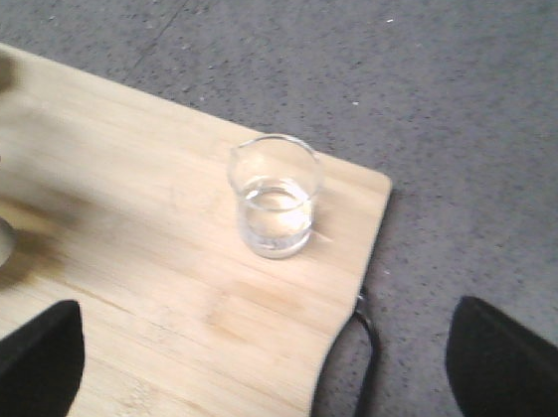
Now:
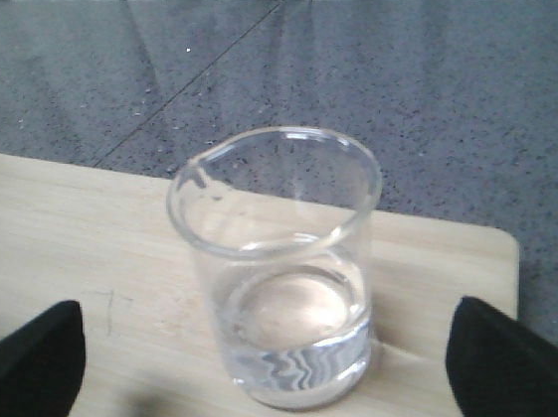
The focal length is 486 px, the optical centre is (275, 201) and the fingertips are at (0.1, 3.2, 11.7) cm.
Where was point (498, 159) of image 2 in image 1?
[401, 115]
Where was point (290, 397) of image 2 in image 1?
[269, 253]
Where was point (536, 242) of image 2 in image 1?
[405, 178]
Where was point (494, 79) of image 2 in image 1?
[418, 40]
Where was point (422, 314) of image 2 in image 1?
[335, 218]
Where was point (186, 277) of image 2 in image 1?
[212, 183]
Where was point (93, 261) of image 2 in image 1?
[154, 166]
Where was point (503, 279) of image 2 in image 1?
[378, 204]
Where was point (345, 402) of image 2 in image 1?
[295, 257]
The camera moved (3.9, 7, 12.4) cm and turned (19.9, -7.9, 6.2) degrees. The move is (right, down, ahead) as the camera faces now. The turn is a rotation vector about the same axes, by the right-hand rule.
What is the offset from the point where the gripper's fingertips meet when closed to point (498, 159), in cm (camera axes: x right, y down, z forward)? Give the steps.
Same point in image 1: (401, 115)
Lens distortion: small
Corrected for the turn = (401, 115) rotated by (-19.9, 7.9, -6.2) degrees = (474, 268)
Shift in y = 268 − 159 = 109 px
Pixels from centre = 268 − 201 = 67 px
Depth = (focal length × move down − pixels from centre × move ahead) ÷ shift = (486 × 7 − 67 × 12.4) ÷ 109 = (3402 − 830.8) ÷ 109 = 2571.2 ÷ 109 = 23.6 cm
Right of the camera = (x − centre x) × depth ÷ focal length = (498 − 275) × 23.6 ÷ 486 = 10.8 cm
Down from the camera = (y − centre y) × depth ÷ focal length = (159 − 201) × 23.6 ÷ 486 = -2.0 cm
From the fingertips = (right, down, depth) − fingertips = (10.8, -2.0, 23.6) − (0.1, 3.2, 11.7) = (10.7, -5.2, 11.9) cm
Would closing now pinch that exact spot? no
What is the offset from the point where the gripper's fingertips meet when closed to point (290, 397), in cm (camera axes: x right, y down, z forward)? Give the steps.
Same point in image 1: (269, 253)
Lens distortion: small
Corrected for the turn = (269, 253) rotated by (-19.9, 7.9, -6.2) degrees = (356, 436)
Shift in x = 356 − 290 = 66 px
Pixels from centre = 356 − 275 = 81 px
Depth = (focal length × move right − pixels from centre × move ahead) ÷ shift = (486 × 3.9 − 81 × 12.4) ÷ 66 = (1895.4 − 1004.4) ÷ 66 = 891 ÷ 66 = 13.5 cm
Right of the camera = (x − centre x) × depth ÷ focal length = (290 − 275) × 13.5 ÷ 486 = 0.4 cm
Down from the camera = (y − centre y) × depth ÷ focal length = (397 − 201) × 13.5 ÷ 486 = 5.4 cm
From the fingertips = (right, down, depth) − fingertips = (0.4, 5.4, 13.5) − (0.1, 3.2, 11.7) = (0.3, 2.2, 1.8) cm
Would closing now pinch that exact spot? no
